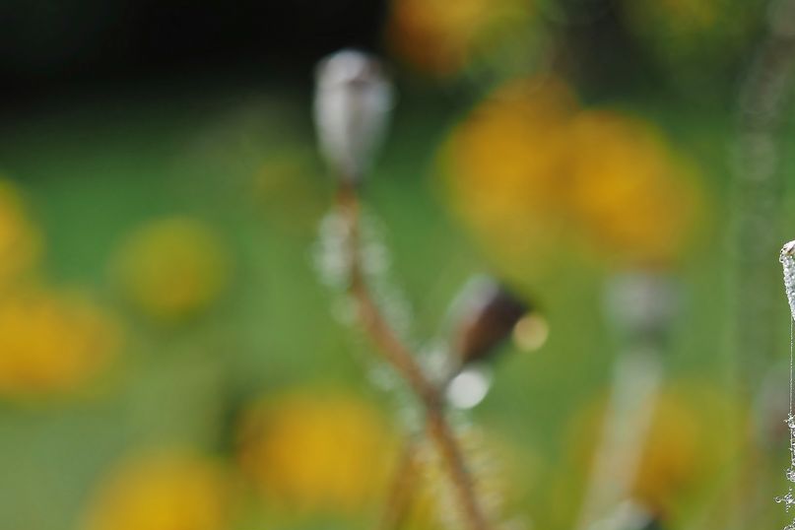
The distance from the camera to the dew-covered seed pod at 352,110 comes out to 0.306 metres.
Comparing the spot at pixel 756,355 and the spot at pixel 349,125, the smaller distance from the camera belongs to the spot at pixel 349,125.
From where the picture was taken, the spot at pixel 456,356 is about 0.299 metres away.
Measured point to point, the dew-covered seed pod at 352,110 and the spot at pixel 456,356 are 0.036 metres apart.
